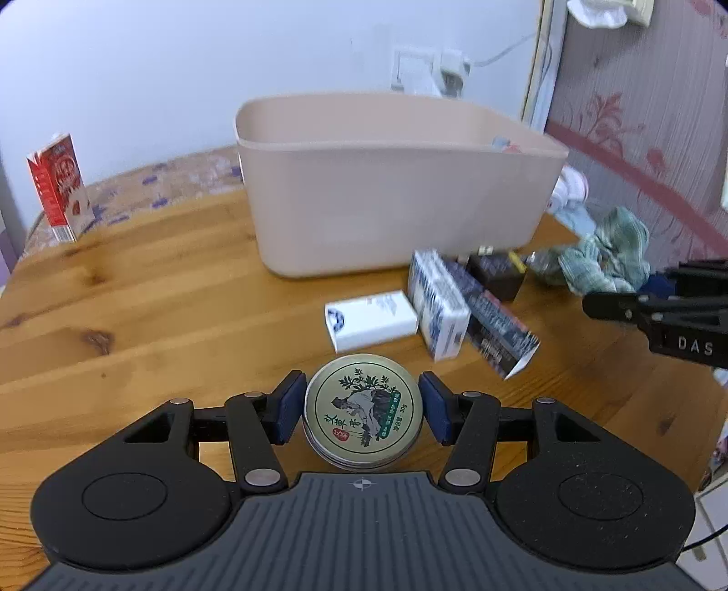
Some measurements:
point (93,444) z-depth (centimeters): 15
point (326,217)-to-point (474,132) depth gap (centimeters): 16
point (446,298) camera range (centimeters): 21
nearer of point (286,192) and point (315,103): point (286,192)
